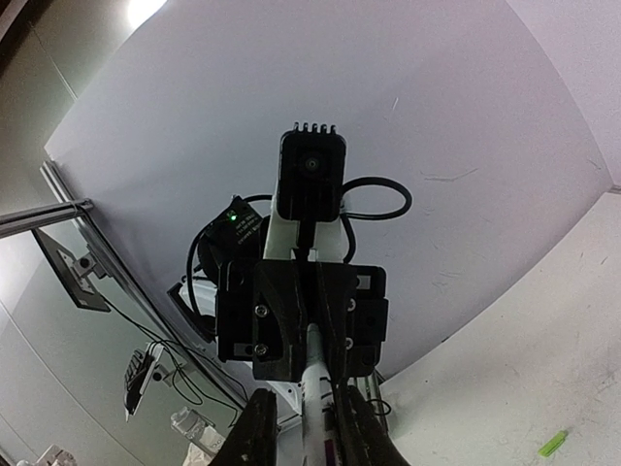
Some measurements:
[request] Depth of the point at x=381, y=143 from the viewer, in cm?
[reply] Roughly 60.9 centimeters from the viewpoint.
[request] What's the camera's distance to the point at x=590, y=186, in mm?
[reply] 572 millimeters from the camera.
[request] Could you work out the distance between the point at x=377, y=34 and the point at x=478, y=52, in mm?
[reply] Close to 213 millimeters.
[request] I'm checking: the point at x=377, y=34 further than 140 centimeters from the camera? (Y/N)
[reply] N.
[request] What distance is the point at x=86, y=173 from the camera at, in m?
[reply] Roughly 0.675 meters.
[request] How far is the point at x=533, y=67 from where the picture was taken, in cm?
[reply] Close to 53.6 centimeters.
